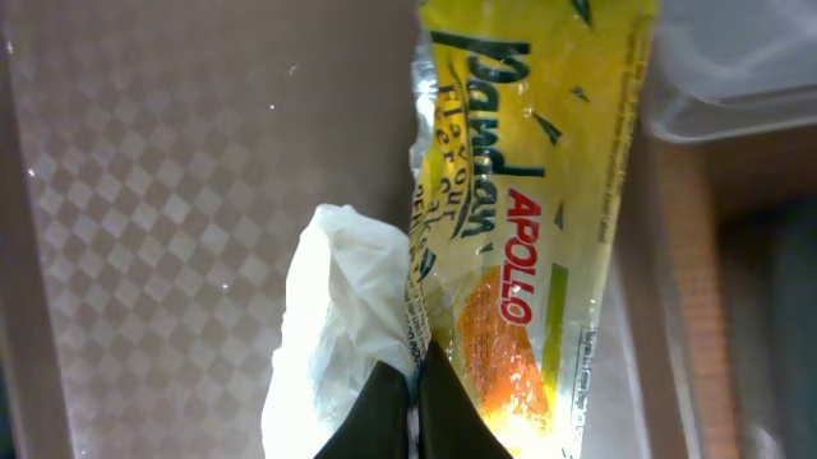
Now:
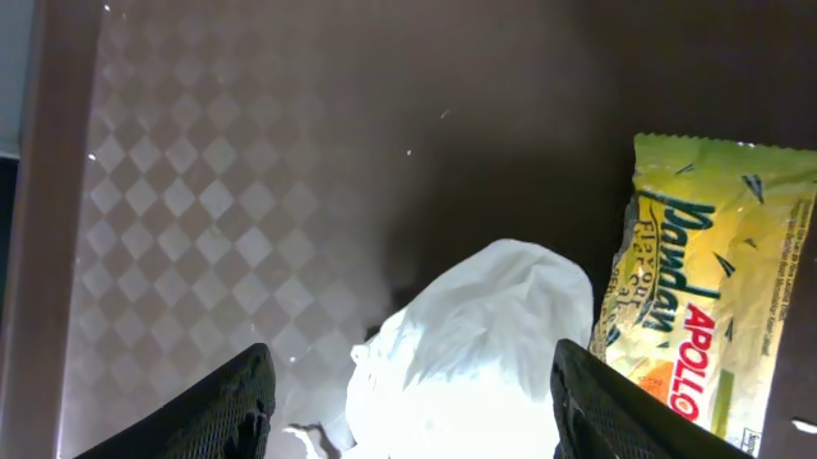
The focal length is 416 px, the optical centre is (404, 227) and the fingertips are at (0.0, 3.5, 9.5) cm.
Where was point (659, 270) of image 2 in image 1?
[472, 157]
